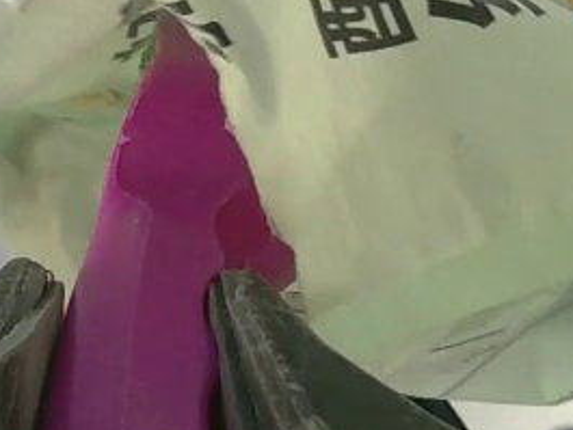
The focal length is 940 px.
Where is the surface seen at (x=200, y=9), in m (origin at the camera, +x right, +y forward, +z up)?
(-0.015, 0.159, 0.036)

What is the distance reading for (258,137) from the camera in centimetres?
15.6

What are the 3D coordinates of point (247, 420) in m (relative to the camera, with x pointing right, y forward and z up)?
(-0.004, 0.096, -0.021)

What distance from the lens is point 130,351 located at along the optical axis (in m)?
0.110

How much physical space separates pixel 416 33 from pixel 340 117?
25 millimetres

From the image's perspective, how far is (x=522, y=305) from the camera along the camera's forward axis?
0.644 ft

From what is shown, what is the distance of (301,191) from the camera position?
0.529 feet

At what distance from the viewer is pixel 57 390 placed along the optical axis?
10.9cm

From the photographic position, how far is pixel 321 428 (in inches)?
3.25

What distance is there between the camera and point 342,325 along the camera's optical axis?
0.171 meters

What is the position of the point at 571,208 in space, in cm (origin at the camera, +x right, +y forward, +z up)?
(5.4, 19.1, 0.2)

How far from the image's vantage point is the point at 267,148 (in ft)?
0.514

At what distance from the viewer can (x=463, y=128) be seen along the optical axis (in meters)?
0.180
